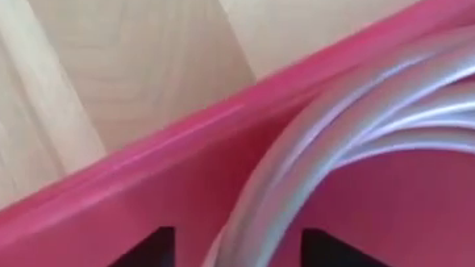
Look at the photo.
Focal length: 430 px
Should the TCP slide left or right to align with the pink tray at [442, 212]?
right
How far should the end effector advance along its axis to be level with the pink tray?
around 0.9 cm
